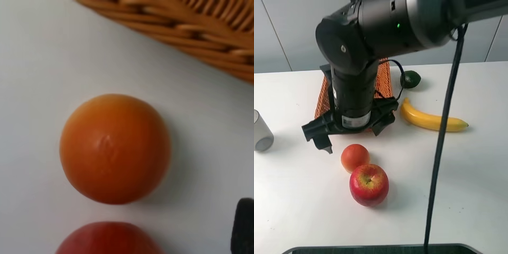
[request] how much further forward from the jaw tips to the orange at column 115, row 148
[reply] 55 millimetres.
